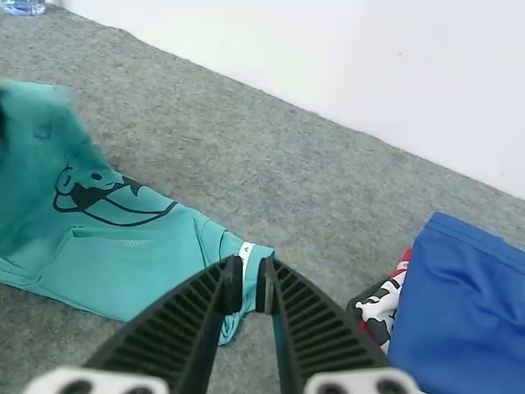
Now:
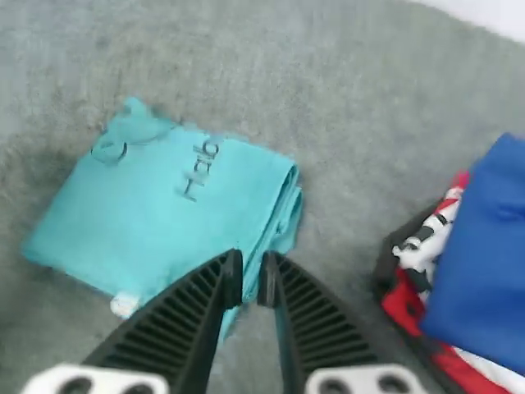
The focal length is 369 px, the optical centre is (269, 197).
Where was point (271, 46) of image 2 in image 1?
[248, 146]
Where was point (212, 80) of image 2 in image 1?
[198, 164]
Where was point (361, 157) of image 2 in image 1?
[322, 234]
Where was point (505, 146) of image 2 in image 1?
[439, 223]
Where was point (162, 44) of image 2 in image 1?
[158, 135]
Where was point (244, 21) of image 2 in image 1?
[226, 127]
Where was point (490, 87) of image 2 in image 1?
[421, 193]
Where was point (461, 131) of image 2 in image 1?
[402, 223]
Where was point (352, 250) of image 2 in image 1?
hidden
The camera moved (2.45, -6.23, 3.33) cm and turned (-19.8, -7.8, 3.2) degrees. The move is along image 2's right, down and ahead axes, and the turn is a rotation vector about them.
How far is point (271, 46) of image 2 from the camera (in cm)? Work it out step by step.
Same point in image 1: (248, 146)
Lens distortion: small
Corrected for the turn = (248, 146) rotated by (19.8, 7.8, -3.2) degrees = (292, 3)
Disparity in y = 3 − 46 = -43 px
Pixels from centre = 3 − 197 = -194 px
Depth = (focal length × move down − pixels from centre × move ahead) ÷ disparity = (369 × (-6.23) − (-194) × 3.33) ÷ (-43) = (-2298.87 − (-646.02)) ÷ (-43) = -1652.85 ÷ (-43) = 38.4 cm
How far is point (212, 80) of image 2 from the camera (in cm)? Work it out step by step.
Same point in image 1: (198, 164)
Lens distortion: small
Corrected for the turn = (198, 164) rotated by (19.8, 7.8, -3.2) degrees = (240, 31)
Disparity in y = 31 − 80 = -49 px
Pixels from centre = 31 − 197 = -166 px
Depth = (focal length × move down − pixels from centre × move ahead) ÷ disparity = (369 × (-6.23) − (-166) × 3.33) ÷ (-49) = (-2298.87 − (-552.78)) ÷ (-49) = -1746.09 ÷ (-49) = 35.6 cm
